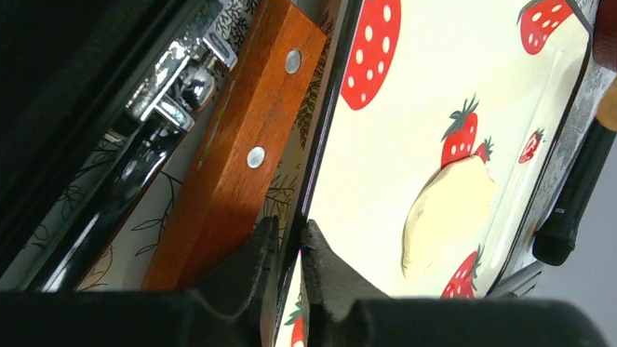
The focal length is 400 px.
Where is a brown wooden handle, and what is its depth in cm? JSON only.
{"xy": [218, 204], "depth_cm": 11.2}
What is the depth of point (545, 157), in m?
0.440
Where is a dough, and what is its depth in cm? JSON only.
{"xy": [451, 207], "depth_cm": 27.9}
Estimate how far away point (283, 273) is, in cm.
12.8
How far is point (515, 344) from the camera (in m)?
0.031
